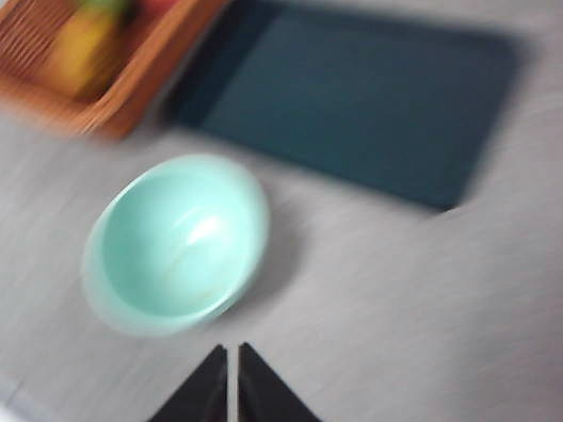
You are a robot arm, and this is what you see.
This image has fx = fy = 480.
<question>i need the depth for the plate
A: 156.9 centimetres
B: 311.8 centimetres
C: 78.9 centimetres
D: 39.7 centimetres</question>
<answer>D</answer>
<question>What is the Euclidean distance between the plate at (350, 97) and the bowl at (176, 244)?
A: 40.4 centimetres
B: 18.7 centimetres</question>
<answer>B</answer>
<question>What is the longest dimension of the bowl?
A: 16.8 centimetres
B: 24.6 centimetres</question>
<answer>A</answer>
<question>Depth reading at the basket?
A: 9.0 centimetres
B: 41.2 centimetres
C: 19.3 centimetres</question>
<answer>B</answer>
